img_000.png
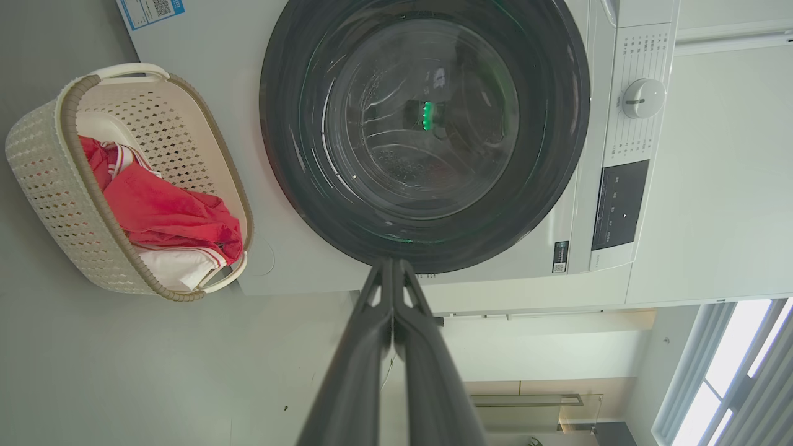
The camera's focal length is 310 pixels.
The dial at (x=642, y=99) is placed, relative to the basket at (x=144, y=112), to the right in this shot.
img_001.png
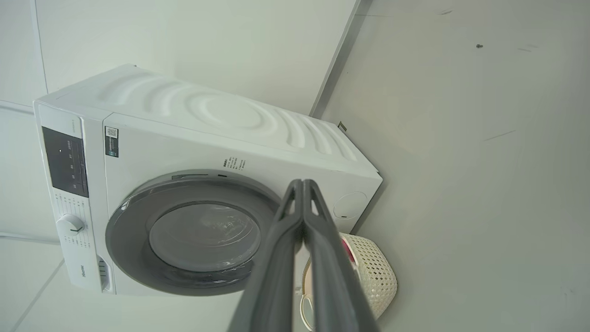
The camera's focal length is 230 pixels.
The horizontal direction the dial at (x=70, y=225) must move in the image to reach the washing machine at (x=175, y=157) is right.
